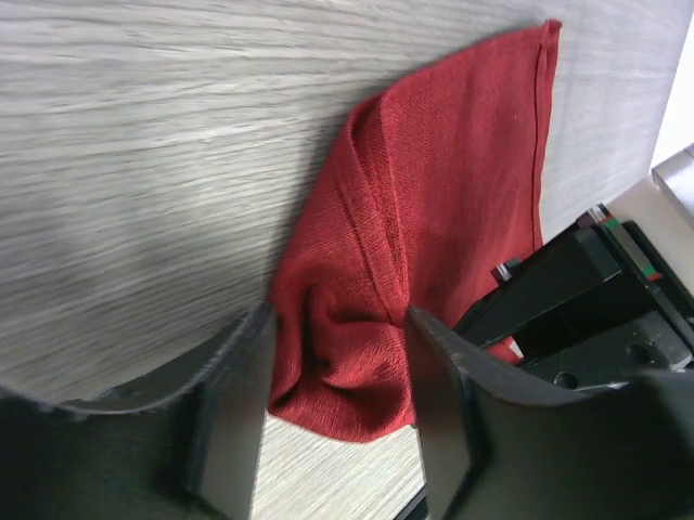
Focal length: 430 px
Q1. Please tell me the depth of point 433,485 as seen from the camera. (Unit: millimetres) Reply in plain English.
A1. The z-distance from the camera to point 433,485 is 98 mm.

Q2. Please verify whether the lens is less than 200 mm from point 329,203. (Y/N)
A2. Y

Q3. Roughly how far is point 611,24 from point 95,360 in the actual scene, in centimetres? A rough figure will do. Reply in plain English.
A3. Measured in 3D, the distance from point 611,24 to point 95,360 is 42 cm.

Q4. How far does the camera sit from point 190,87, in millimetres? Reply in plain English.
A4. The z-distance from the camera to point 190,87 is 113 mm.

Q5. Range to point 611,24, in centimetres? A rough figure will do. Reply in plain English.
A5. From the lens, point 611,24 is about 34 cm away.

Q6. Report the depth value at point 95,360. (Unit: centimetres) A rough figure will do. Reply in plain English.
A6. Seen from the camera, point 95,360 lies at a depth of 11 cm.

